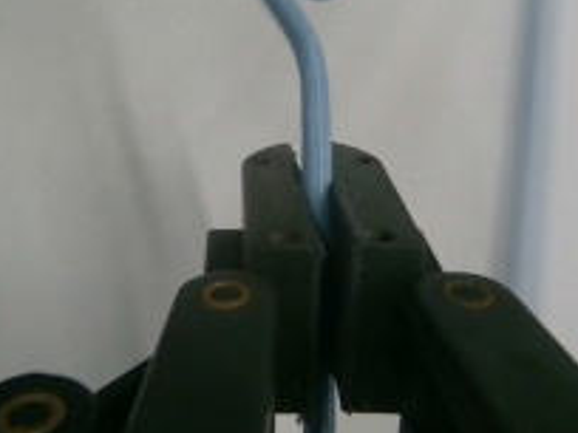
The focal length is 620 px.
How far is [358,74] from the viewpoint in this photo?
17.0 centimetres

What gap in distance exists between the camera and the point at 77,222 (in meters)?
0.134

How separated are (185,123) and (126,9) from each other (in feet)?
0.111

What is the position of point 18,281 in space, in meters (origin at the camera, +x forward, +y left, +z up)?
(0.126, 0.057, -0.014)

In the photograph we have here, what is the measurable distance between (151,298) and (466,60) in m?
0.117

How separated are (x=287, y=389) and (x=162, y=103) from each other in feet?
0.296

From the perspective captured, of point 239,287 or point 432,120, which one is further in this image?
point 432,120

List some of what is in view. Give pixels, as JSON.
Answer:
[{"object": "blue wire", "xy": [310, 97]}]

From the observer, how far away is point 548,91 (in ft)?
0.635

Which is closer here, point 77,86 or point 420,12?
point 77,86

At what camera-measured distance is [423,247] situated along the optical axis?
0.251 feet

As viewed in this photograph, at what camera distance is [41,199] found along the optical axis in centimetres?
13.2

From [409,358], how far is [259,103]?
0.314 feet

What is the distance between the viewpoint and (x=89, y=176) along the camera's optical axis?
0.137 m

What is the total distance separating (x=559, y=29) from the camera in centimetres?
20.4

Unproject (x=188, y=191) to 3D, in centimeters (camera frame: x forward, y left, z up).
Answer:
(14.4, 2.4, 0.6)

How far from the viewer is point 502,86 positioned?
0.617 ft

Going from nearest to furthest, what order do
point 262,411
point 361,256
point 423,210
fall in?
1. point 262,411
2. point 361,256
3. point 423,210
